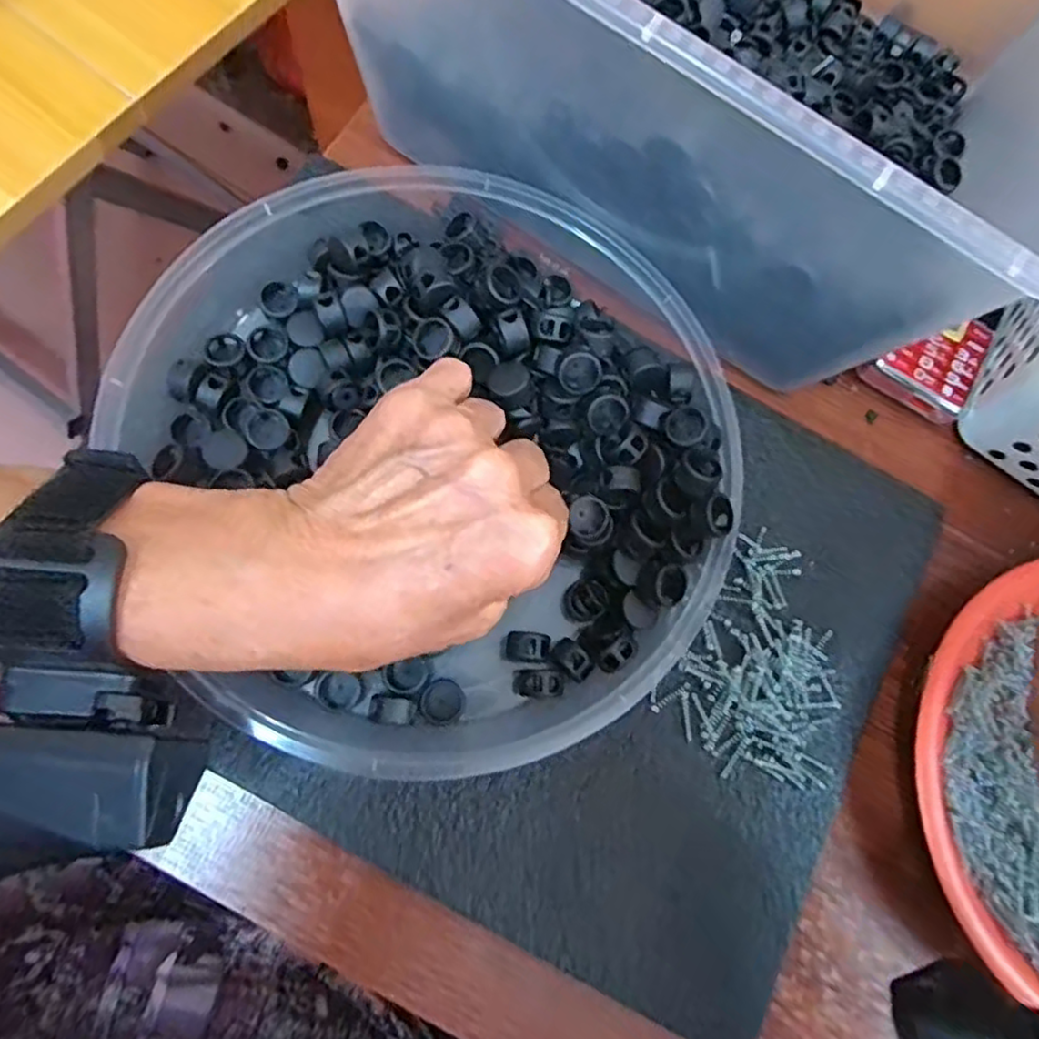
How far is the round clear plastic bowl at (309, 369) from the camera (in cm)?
28.3
